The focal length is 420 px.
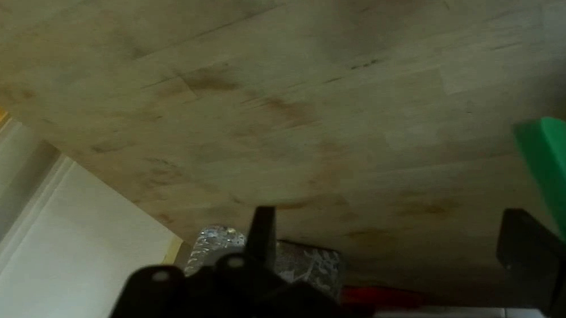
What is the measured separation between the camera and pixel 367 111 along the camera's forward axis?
0.286 meters

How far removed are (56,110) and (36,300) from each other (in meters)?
1.253

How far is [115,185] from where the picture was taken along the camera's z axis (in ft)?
1.536

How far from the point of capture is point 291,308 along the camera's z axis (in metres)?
0.088

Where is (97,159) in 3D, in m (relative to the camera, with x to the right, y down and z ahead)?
(-0.184, 0.001, 0.428)

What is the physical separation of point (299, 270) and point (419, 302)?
183mm

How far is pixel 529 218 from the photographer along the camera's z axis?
0.140 meters

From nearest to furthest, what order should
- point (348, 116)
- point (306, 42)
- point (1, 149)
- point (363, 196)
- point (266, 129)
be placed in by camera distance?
1. point (306, 42)
2. point (348, 116)
3. point (266, 129)
4. point (363, 196)
5. point (1, 149)

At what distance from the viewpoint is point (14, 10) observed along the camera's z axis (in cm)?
29.1

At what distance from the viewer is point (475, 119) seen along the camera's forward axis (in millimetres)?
268

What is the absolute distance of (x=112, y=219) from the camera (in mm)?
1563

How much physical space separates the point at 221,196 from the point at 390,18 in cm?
26.5

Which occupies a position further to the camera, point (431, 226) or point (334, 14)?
point (431, 226)

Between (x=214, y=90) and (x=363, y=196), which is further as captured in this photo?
(x=363, y=196)

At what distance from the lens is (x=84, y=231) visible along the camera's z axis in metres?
1.494

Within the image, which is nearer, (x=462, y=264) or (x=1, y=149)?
(x=462, y=264)

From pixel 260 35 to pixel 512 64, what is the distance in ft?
0.480

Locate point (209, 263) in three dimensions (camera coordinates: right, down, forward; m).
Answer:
(-0.080, 0.116, 0.462)

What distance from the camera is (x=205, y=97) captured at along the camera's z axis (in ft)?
1.034

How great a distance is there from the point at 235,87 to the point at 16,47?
16.5 centimetres

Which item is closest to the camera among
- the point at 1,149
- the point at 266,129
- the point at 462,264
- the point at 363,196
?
the point at 266,129

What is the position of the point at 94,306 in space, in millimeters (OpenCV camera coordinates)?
(-655, 518, 1477)
